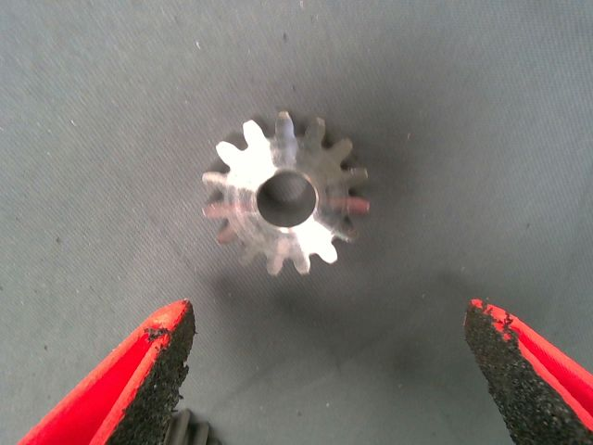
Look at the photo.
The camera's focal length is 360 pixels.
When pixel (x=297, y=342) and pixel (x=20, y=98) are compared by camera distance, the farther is pixel (x=297, y=342).
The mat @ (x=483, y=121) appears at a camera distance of 4.4 in.
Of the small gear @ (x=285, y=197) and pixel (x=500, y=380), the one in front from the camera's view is pixel (x=500, y=380).
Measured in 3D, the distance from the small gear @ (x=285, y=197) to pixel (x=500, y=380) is 2.9 in.
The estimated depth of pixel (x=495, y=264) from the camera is 5.1 in.
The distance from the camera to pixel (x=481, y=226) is 4.9 in.
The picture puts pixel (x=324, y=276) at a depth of 5.0 in.
